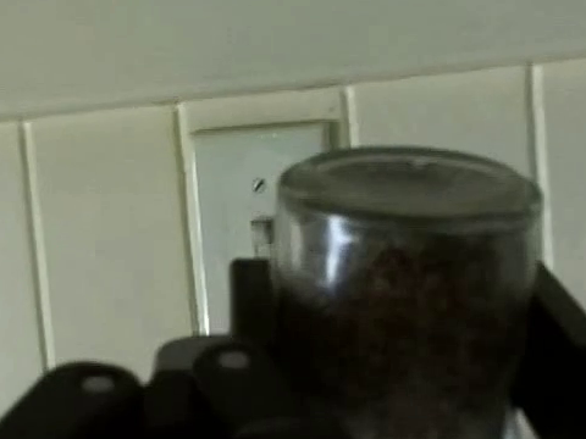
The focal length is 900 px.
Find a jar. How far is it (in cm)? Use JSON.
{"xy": [407, 322], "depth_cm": 13.2}
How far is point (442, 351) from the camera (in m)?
0.132
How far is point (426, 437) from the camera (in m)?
0.136
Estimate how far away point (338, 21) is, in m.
0.409
